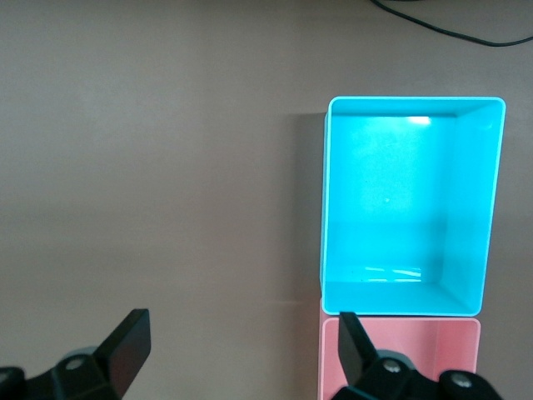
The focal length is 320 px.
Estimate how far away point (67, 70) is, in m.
0.537
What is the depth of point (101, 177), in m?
0.563
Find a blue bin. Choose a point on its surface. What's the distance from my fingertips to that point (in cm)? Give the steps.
Where the fingertips would meet: pixel (247, 318), depth ≈ 16.4 cm
Blue bin: pixel (408, 207), depth ≈ 55.6 cm
Ahead = object depth - fingertip depth = 55.6 - 16.4 = 39.2 cm
Right of the fingertips ≈ 25.3 cm
Down from the fingertips ≈ -4.8 cm
Straight-line distance = sqrt(ahead^2 + right^2 + down^2) = sqrt(39.2^2 + 25.3^2 + (-4.8)^2) = 46.9 cm
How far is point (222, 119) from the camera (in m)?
0.542
